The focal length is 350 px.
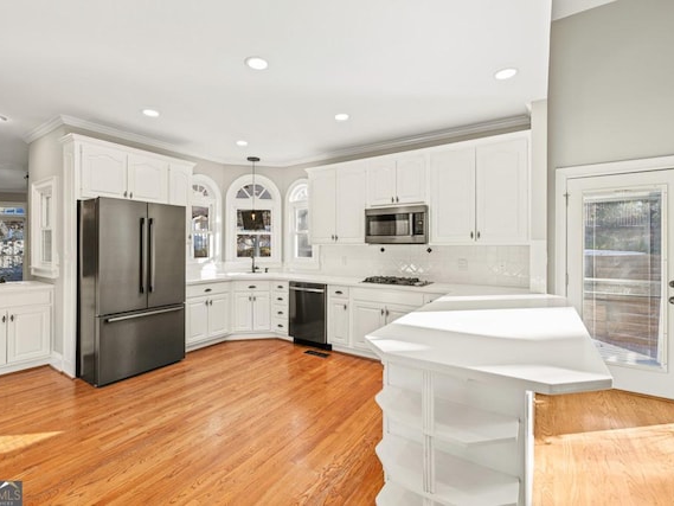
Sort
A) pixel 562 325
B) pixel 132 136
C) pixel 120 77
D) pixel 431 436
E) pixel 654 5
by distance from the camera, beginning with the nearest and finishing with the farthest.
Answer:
pixel 431 436 < pixel 562 325 < pixel 120 77 < pixel 654 5 < pixel 132 136

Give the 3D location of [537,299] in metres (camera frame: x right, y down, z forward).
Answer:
(1.55, 0.36, 2.77)

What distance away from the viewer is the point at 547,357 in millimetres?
1237

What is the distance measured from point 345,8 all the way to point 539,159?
230 cm

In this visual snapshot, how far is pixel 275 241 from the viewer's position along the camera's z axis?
17.9 ft

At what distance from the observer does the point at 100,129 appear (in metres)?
3.73

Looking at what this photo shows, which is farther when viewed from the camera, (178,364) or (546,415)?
(178,364)

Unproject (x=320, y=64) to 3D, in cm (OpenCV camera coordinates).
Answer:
(-13, -138, 255)

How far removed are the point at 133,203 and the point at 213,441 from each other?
2.44 m

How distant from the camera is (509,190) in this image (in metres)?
3.47

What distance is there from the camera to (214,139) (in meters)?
4.26

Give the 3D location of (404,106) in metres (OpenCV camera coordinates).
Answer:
(0.64, -1.40, 3.36)

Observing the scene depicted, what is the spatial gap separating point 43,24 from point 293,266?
12.7 feet

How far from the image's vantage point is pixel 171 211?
3823 mm

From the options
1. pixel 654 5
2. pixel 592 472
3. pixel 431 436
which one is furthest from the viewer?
pixel 654 5

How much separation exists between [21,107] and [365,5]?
11.2 ft

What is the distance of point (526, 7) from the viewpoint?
1.96 metres

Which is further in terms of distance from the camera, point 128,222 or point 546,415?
point 128,222

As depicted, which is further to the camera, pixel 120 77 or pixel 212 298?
pixel 212 298

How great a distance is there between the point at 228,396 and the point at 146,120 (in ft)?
9.56

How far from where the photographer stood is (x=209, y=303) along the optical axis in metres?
4.42

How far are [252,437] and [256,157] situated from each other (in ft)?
12.7

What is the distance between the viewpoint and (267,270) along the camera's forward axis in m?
5.41
